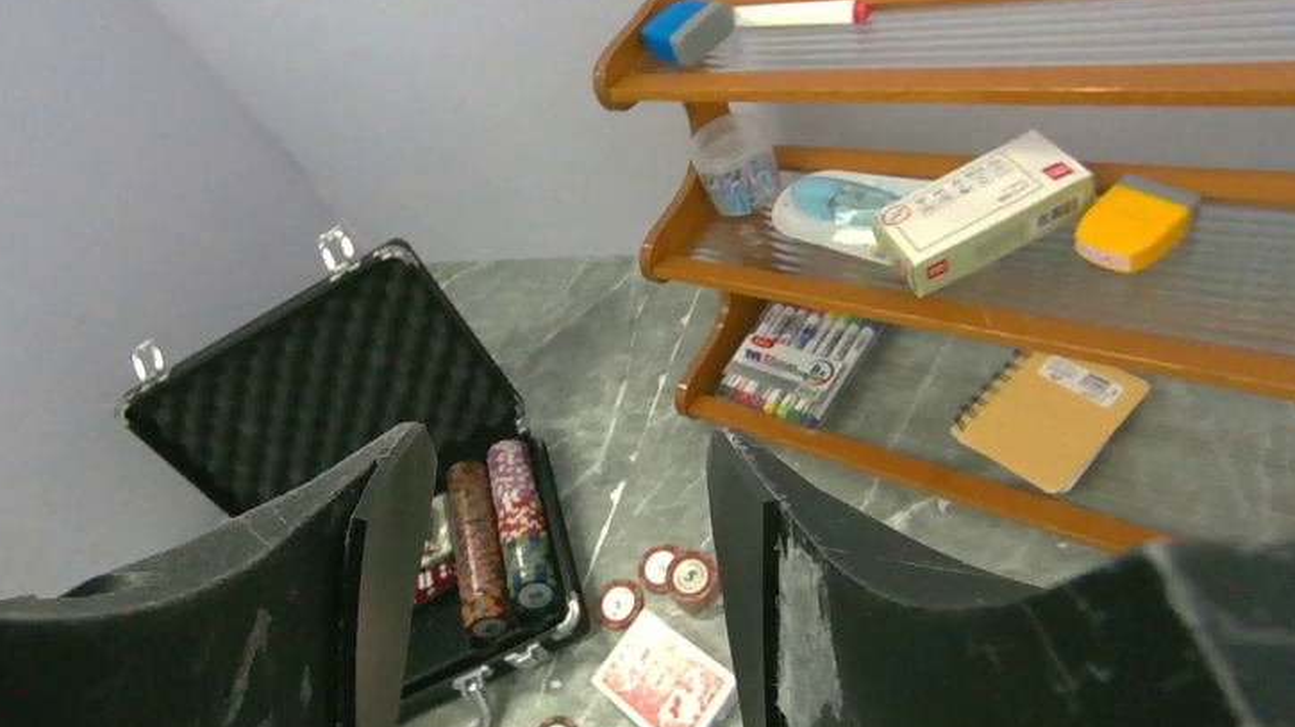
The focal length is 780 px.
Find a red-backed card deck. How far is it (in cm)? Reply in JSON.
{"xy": [667, 685], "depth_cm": 53.5}
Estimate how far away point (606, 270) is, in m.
0.873
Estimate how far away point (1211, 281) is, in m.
0.408
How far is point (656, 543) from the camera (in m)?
0.629
